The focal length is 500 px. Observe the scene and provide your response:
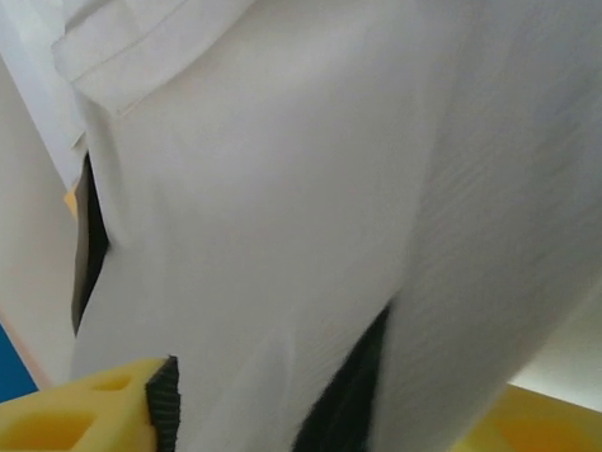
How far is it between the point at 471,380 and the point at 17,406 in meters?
0.063

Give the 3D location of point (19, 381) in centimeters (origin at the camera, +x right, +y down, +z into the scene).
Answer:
(-35.1, 19.4, 61.3)

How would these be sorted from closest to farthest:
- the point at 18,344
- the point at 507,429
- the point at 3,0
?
1. the point at 507,429
2. the point at 3,0
3. the point at 18,344

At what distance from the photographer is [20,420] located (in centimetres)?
6.9

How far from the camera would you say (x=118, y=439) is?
0.066 metres

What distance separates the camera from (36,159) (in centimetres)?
60.8

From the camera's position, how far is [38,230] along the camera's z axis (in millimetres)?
615

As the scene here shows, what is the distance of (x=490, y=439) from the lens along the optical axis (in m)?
0.066

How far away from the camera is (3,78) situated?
58.1cm

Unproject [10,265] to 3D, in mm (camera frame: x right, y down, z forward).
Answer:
(-358, 50, 600)

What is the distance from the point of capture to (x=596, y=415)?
0.235 feet

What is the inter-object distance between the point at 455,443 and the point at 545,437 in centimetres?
1.4

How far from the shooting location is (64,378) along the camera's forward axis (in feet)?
2.112

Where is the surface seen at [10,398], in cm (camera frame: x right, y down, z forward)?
(-36.0, 21.3, 60.8)

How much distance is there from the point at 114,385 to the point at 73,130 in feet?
1.345

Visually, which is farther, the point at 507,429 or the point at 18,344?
the point at 18,344

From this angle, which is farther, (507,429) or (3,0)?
(3,0)

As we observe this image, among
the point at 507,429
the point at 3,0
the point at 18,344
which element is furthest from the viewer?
the point at 18,344

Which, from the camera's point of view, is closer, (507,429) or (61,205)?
(507,429)

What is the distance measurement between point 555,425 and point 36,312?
0.667 meters

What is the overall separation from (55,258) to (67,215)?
0.058m

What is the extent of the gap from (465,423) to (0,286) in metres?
0.656

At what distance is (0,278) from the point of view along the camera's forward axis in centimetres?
59.4
